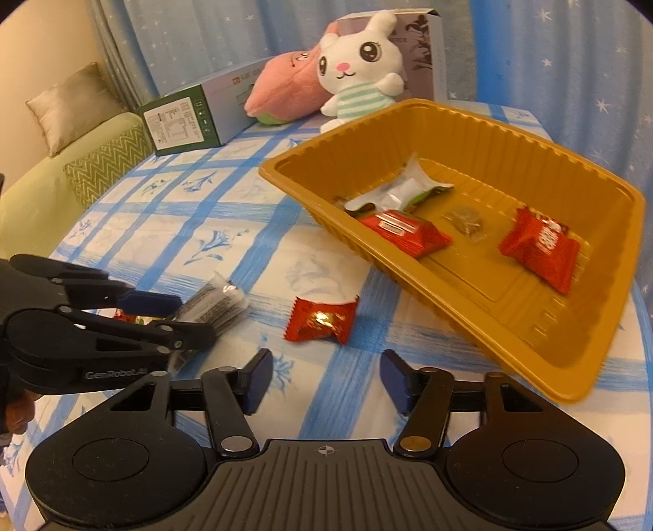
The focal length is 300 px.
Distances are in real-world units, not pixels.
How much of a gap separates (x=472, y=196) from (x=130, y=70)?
61.13 inches

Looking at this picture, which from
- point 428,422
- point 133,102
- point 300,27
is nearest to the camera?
point 428,422

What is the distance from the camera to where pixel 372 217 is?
210 millimetres

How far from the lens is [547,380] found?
0.306ft

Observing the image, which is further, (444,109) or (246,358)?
(444,109)

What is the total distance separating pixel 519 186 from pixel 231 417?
0.982 feet

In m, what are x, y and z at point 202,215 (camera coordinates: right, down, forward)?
(-0.147, -0.080, 0.340)

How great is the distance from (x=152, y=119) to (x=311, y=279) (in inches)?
20.79

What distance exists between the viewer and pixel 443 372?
9.1 centimetres

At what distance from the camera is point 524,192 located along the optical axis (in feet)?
0.783

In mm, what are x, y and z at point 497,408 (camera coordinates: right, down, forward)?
(45, 32, 66)

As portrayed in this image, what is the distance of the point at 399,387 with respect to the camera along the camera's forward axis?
0.103m

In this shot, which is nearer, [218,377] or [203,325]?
[218,377]

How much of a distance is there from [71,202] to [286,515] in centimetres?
146.4

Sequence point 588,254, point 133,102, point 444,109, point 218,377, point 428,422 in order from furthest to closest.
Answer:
point 133,102, point 444,109, point 588,254, point 218,377, point 428,422

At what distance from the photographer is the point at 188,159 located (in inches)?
19.30

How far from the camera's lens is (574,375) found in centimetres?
9.0

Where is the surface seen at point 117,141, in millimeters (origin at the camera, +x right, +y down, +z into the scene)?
(-895, -612, 990)

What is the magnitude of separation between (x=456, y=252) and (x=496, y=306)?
0.185 ft

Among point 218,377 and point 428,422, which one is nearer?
point 428,422

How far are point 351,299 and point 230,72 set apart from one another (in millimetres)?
505

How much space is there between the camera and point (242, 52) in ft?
2.222

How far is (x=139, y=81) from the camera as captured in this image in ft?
3.271
